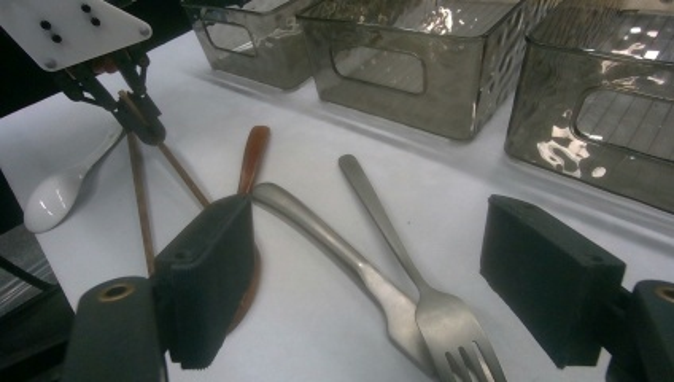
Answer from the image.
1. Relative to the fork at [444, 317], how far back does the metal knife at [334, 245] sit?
Approx. 0.059 metres
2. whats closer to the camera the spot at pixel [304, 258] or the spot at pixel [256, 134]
The spot at pixel [304, 258]
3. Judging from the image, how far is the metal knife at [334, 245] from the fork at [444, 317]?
Approx. 0.077 metres
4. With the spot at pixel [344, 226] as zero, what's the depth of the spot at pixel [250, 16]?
Approx. 0.090 metres
